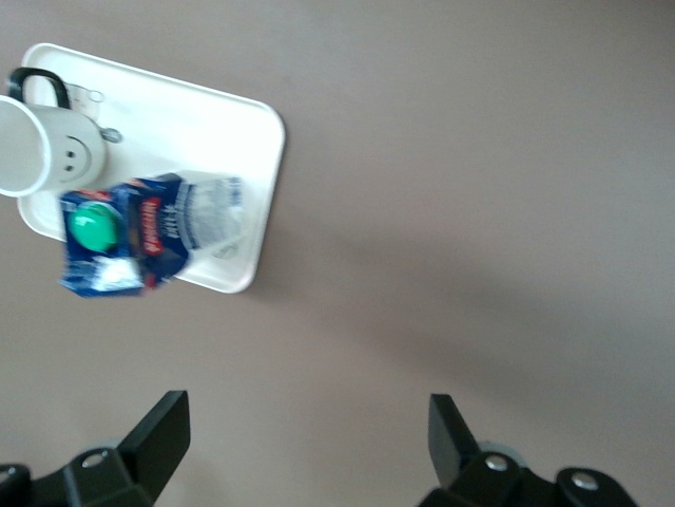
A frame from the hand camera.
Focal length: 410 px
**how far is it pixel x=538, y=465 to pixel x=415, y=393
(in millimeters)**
Looks like 174 mm.

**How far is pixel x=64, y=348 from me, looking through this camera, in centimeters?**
About 55.3 cm.

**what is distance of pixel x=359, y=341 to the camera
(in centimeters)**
Roughly 48.5 cm.

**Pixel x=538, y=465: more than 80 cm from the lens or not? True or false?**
False.

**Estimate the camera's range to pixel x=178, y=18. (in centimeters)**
42.7 cm or so.

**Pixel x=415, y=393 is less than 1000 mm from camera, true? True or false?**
True.

